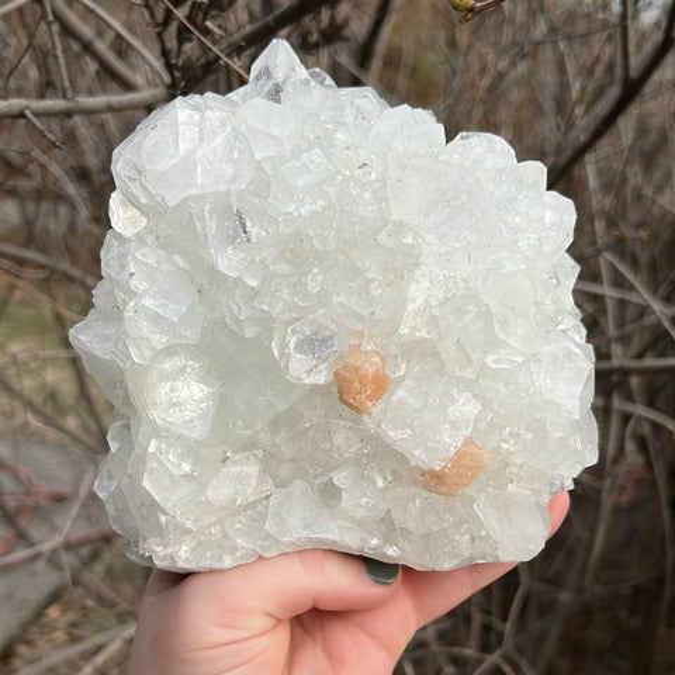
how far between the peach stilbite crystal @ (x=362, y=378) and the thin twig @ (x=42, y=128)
About 19.1 cm
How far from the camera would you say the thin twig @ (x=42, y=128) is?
About 44.1 cm
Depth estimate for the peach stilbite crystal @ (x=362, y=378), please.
About 32.7 cm
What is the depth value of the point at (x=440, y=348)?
About 33.4 cm
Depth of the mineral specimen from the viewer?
About 32.2 cm
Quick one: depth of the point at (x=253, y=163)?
About 32.8 cm
